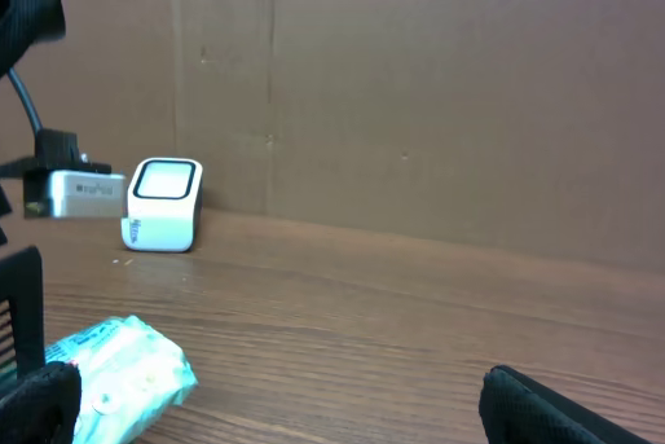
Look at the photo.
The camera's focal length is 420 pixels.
fingers to the teal packet forward along the tool axis (mm)	84
the teal packet offset from gripper (L/R) (mm)	left by 72
